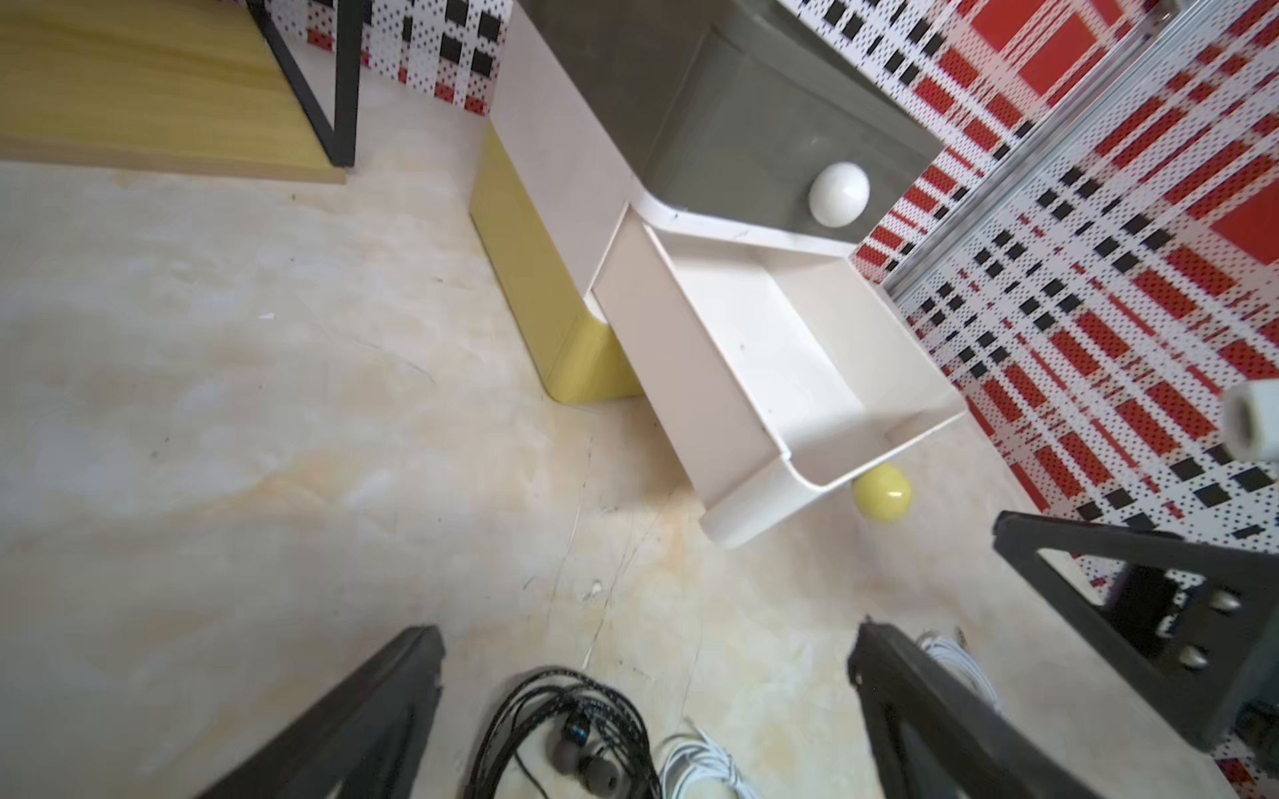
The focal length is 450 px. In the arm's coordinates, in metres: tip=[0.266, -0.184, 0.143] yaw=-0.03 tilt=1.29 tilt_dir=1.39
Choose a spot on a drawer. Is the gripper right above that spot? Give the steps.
Drawer: at (793, 384)
Where the gripper would land: (492, 750)
Offset right in the picture ≈ 0.137 m
Offset up in the picture ≈ 0.186 m
Picture right, in the arm's axes = (cos(yaw), sin(yaw)) = (cos(-0.03), sin(-0.03)) = (1.000, -0.030)
Picture up, in the arm's axes = (-sin(yaw), cos(yaw)) = (0.030, 1.000)
Move = offset right * picture right + offset up * picture up = 0.137 * (1.000, -0.030) + 0.186 * (0.030, 1.000) = (0.143, 0.182) m
New position = tip + move = (0.266, -0.184) + (0.143, 0.182) = (0.409, -0.002) m
Length of the move = sqrt(0.143^2 + 0.182^2) = 0.231 m
Lined up (within 0.02 m)? 0.231 >= 0.02, so no
